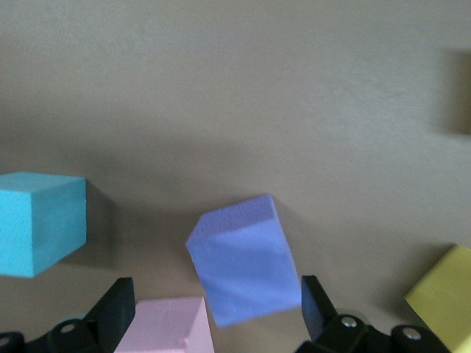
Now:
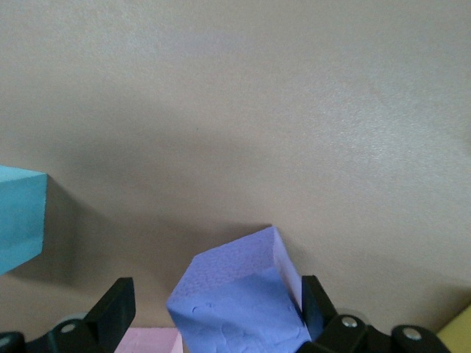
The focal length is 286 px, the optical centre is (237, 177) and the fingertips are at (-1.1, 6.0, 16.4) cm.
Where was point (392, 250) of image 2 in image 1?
[373, 217]
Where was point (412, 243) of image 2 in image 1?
[389, 211]
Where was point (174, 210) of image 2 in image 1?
[188, 201]
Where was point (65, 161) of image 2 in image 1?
[98, 167]
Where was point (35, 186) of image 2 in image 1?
[77, 188]
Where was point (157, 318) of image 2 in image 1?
[184, 289]
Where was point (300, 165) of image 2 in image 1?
[289, 152]
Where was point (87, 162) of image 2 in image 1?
[116, 167]
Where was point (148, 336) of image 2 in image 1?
[177, 303]
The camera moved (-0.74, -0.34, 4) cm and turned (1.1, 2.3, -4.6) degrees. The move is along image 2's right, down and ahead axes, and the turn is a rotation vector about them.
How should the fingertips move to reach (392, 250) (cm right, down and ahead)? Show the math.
Same point in image 1: (373, 217)
Lens distortion: small
Corrected for the turn = (373, 217) rotated by (-1.1, -2.3, 4.6) degrees = (356, 232)
Parallax in x = 356 - 392 = -36 px
Pixels from centre = 356 - 237 = 119 px
Depth = (focal length · move right - pixels from centre · move ahead) / parallax = (286 · (-0.74) - 119 · 4) / (-36) = (-211.64 - 476) / (-36) = -687.64 / (-36) = 19.1 cm
Right of the camera ≈ 10.5 cm
Down from the camera ≈ 4.9 cm
Offset = (right, down, depth) - fingertips = (10.5, 4.9, 19.1) - (-1.1, 6.0, 16.4) = (11.6, -1.1, 2.7) cm
Would the fingertips close on that exact spot? no
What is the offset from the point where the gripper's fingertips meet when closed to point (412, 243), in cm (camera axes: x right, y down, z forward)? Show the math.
Same point in image 1: (389, 211)
Lens distortion: small
Corrected for the turn = (389, 211) rotated by (-1.1, -2.3, 4.6) degrees = (372, 227)
Parallax in x = 372 - 412 = -40 px
Pixels from centre = 372 - 237 = 135 px
Depth = (focal length · move right - pixels from centre · move ahead) / parallax = (286 · (-0.74) - 135 · 4) / (-40) = (-211.64 - 540) / (-40) = -751.64 / (-40) = 18.8 cm
Right of the camera ≈ 11.7 cm
Down from the camera ≈ 4.4 cm
Offset = (right, down, depth) - fingertips = (11.7, 4.4, 18.8) - (-1.1, 6.0, 16.4) = (12.8, -1.6, 2.4) cm
Would the fingertips close on that exact spot? no
